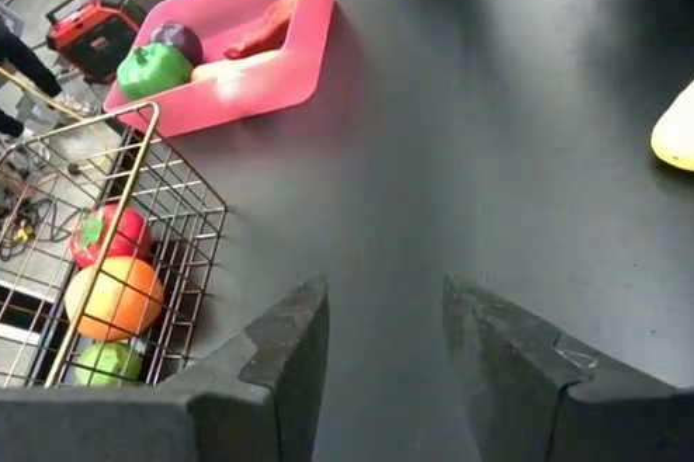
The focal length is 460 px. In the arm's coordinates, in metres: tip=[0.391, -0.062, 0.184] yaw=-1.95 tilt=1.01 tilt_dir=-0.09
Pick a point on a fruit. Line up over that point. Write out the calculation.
Fruit: pixel (108, 357)
Where the gripper would land: (505, 423)
Error right in the picture ≈ -0.292 m
Error up in the picture ≈ 0.063 m
Picture right, in the arm's axes = (cos(yaw), sin(yaw)) = (cos(-1.95), sin(-1.95)) = (-0.370, -0.929)
Picture up, in the arm's axes = (-sin(yaw), cos(yaw)) = (0.929, -0.370)
Move = error right · picture right + error up · picture up = -0.292 · (-0.370, -0.929) + 0.063 · (0.929, -0.370) = (0.167, 0.248) m
Goal = tip + move = (0.391, -0.062) + (0.167, 0.248) = (0.558, 0.186) m
Distance to move = √(0.167² + 0.248²) = 0.299 m
Lined up before moving (within 0.02 m)? 0.299 ≥ 0.02, so no
